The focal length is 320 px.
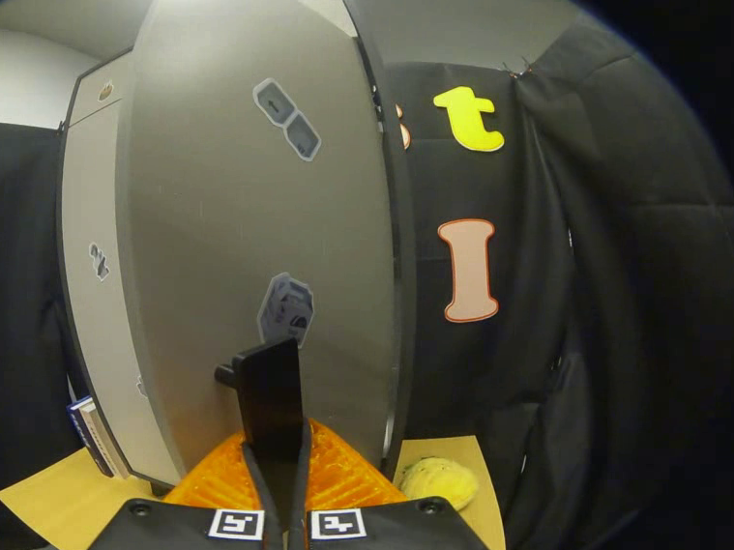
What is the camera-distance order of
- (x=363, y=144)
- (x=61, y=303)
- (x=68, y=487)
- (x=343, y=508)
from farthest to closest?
(x=61, y=303)
(x=68, y=487)
(x=363, y=144)
(x=343, y=508)

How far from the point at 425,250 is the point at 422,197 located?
0.167 meters

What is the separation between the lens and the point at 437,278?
85.3cm

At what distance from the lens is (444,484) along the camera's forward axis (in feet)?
1.649

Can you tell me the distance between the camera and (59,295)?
84.9 centimetres

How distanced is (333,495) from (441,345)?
0.838 meters

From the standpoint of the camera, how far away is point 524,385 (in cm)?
86.4

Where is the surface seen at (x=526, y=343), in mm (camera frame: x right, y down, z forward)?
(516, 225, 870)

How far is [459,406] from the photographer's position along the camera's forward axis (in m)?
0.890

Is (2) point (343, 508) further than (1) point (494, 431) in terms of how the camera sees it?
No

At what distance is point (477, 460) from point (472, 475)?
0.196 m

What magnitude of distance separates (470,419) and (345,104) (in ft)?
3.351

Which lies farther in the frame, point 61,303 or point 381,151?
point 61,303

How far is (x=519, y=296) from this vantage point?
87.3cm

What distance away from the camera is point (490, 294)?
87.0 centimetres

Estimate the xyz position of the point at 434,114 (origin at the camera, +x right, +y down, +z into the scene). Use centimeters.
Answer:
(24.7, -56.2, 84.8)

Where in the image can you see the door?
[244, 228]

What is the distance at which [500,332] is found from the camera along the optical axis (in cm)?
87.8
